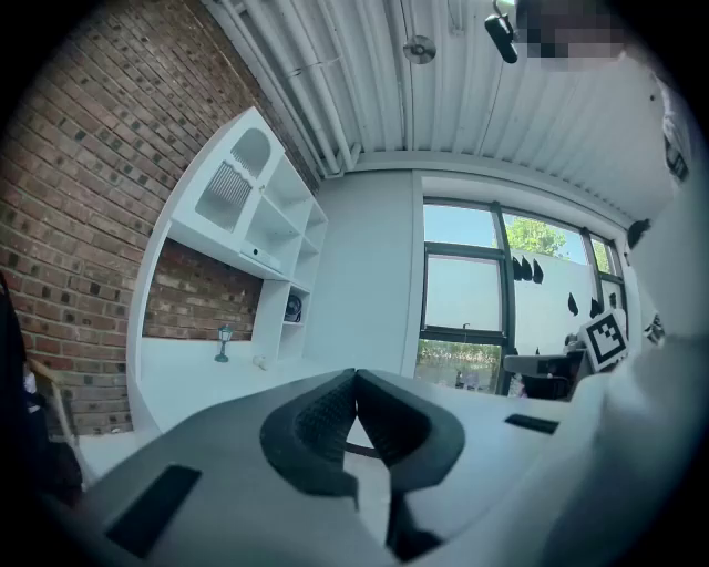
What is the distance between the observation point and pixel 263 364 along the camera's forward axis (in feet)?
2.523

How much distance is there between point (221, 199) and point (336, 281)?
3.320 feet

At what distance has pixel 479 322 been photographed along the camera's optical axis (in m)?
1.357

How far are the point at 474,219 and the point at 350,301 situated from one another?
1.720m

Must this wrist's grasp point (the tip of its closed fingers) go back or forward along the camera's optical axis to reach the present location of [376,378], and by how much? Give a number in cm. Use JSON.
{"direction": "back", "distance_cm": 1.8}

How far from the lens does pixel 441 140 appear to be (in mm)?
1335

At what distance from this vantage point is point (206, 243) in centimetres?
52.6

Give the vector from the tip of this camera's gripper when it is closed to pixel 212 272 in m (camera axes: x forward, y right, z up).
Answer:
(0.665, -0.797, 0.118)

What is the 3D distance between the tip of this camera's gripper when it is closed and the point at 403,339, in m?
1.191

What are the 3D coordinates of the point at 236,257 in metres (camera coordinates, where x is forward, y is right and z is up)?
(0.662, -0.526, 0.122)

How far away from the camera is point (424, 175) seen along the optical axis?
1533 mm

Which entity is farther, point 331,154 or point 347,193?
point 347,193

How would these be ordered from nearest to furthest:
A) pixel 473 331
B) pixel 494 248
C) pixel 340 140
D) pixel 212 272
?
pixel 212 272
pixel 340 140
pixel 473 331
pixel 494 248

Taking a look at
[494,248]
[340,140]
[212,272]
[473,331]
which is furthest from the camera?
[494,248]

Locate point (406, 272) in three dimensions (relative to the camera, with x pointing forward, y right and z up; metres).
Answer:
(1.316, 0.426, 0.093)

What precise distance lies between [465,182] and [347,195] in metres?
1.308

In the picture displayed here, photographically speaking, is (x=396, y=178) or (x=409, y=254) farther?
(x=396, y=178)

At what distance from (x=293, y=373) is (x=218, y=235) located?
768mm

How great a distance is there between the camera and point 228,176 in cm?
51.3

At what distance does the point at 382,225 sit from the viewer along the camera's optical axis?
1.478 metres

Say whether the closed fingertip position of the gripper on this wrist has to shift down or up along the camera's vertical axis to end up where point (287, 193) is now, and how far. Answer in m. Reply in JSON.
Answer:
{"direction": "up", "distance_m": 0.720}

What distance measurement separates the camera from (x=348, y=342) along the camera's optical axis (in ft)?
4.083

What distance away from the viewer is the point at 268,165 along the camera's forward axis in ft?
2.246

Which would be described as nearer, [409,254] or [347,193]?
[409,254]

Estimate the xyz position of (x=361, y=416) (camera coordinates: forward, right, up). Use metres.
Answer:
(0.095, 0.006, -0.089)

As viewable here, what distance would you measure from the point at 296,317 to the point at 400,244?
1026 mm

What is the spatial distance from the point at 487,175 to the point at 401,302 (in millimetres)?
1715
